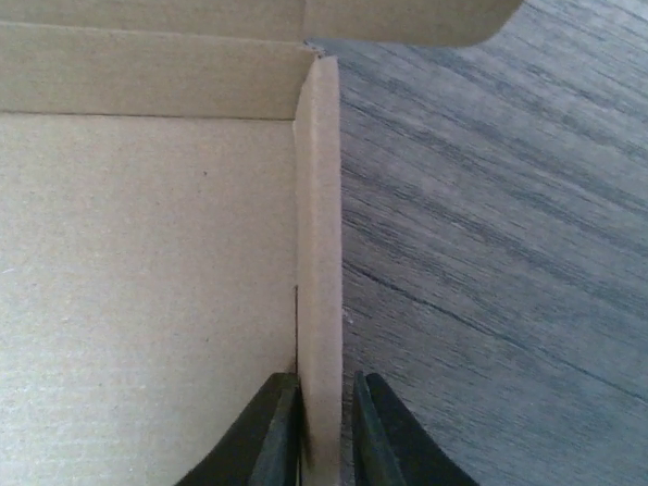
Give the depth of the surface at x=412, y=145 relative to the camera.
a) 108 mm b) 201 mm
a
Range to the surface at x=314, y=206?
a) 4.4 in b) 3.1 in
b
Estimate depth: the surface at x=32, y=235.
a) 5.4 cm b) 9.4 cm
b
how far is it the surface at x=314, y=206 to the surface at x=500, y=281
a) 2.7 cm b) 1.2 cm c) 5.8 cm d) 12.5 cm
c
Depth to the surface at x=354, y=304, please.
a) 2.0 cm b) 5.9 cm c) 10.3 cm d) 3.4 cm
c
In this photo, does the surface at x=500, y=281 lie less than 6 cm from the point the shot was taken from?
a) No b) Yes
a
